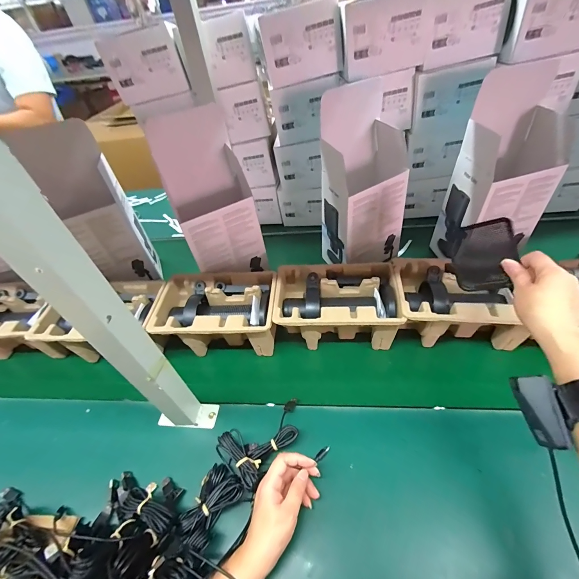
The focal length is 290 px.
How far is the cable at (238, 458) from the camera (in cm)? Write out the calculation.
Opposite edges: (221, 435), (259, 483)
Physical size ≈ 9.0 cm
Apparent size = √((259 - 221)² + (483 - 435)²) = 61 px
Distance from the camera = focal length · physical size / apparent size = 290 · 9.0 / 61 = 42.8 cm
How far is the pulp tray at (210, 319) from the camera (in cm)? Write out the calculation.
Opposite edges: (146, 325), (275, 325)
Physical size ≈ 26.0 cm
Apparent size = 275 - 146 = 129 px
Distance from the camera = focal length · physical size / apparent size = 290 · 26.0 / 129 = 58.4 cm
